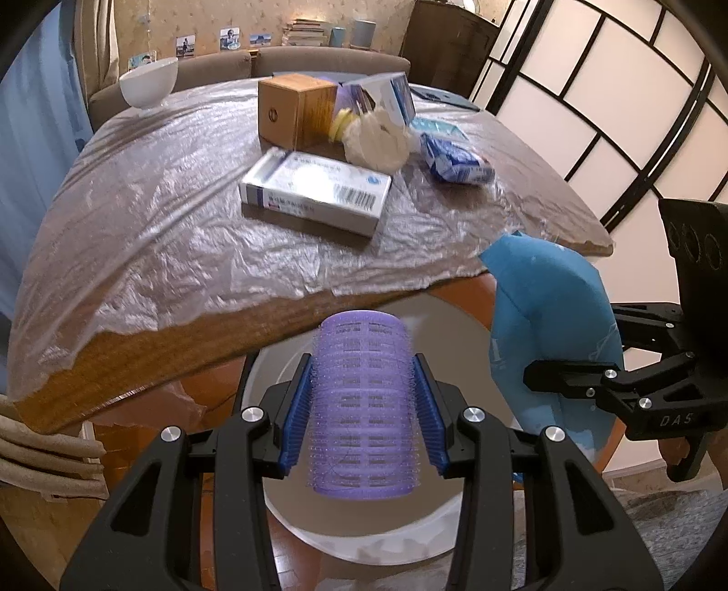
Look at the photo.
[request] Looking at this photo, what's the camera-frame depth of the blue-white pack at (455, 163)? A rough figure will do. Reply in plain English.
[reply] Looks like 21 cm.
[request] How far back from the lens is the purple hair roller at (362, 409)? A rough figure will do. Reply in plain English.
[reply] Close to 9 cm.
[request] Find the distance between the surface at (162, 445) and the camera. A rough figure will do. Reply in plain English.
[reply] Looks like 6 cm.
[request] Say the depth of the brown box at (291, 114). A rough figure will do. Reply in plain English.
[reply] 18 cm.
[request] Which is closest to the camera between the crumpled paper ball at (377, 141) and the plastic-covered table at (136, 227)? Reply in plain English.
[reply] I'd say the plastic-covered table.
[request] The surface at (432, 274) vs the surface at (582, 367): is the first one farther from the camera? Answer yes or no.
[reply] yes
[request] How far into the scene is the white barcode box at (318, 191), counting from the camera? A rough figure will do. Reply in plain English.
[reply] Depth: 16 cm.
